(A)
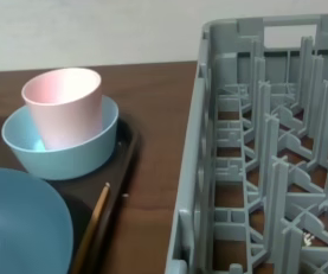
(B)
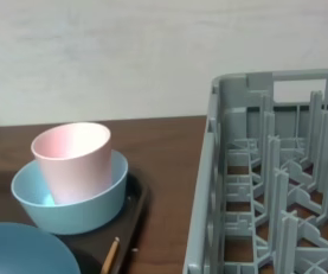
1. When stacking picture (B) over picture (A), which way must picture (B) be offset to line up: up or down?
up
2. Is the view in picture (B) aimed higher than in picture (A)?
yes
